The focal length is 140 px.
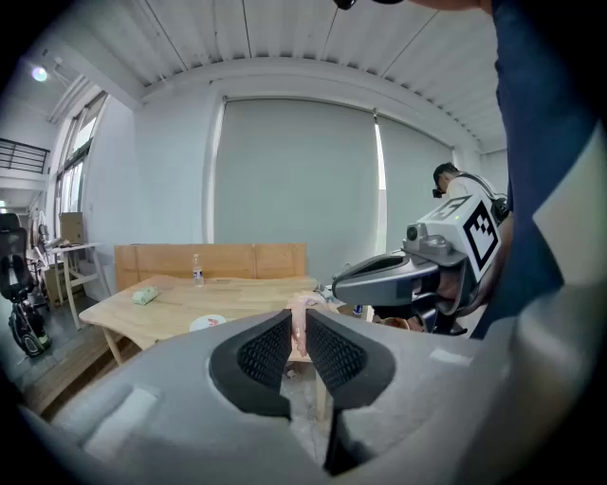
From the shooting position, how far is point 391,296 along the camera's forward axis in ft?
0.384

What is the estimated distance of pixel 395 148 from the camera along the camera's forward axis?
1484 millimetres

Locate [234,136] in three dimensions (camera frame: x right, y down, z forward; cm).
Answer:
(-70.0, -108.3, 121.0)

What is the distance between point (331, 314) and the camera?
0.316 ft

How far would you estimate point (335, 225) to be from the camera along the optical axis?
147.4 cm

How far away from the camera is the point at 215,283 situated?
0.941 m

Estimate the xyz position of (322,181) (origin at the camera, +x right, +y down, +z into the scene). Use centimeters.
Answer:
(21.2, -61.6, 140.3)

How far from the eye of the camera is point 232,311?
627 millimetres

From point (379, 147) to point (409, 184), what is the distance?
24.15 inches

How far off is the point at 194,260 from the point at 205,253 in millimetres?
212

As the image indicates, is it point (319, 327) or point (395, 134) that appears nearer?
point (319, 327)

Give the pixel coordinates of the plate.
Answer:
[207,324]

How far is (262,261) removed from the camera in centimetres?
113.6

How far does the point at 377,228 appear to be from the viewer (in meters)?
1.573

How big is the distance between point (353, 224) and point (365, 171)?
0.643 metres

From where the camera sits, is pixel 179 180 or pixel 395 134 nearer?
pixel 179 180

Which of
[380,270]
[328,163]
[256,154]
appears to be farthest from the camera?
[328,163]

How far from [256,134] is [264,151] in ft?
0.744
